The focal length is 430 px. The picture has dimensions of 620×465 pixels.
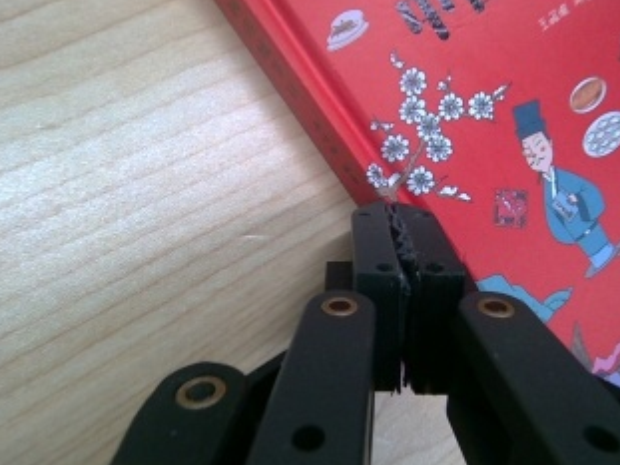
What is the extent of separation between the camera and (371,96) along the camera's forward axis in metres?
0.095

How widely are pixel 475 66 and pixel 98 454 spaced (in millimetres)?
113

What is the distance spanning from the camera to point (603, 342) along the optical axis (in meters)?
0.109

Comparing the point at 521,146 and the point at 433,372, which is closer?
the point at 433,372

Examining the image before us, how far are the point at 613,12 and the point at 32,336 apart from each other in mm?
159

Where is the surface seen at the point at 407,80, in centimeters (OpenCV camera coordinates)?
(2.2, -3.5, 9.7)

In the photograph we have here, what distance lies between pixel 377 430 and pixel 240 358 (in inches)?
1.50

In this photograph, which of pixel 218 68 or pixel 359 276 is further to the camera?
pixel 218 68

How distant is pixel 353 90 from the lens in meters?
0.094

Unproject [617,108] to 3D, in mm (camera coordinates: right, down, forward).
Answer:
(85, -34, 112)

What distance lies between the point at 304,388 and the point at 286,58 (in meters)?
0.065

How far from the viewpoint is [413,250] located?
0.254 ft

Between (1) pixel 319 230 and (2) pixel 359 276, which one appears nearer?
(2) pixel 359 276

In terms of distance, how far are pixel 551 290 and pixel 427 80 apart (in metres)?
0.060

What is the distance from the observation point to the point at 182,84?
101mm

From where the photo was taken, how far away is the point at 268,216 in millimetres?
103

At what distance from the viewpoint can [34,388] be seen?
0.079 m

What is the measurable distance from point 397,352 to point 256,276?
39mm

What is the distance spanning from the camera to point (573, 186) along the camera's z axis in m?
0.106

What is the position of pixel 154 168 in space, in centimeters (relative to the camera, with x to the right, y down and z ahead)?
(-3.3, -1.4, 9.5)

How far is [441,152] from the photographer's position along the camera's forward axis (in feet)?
0.323
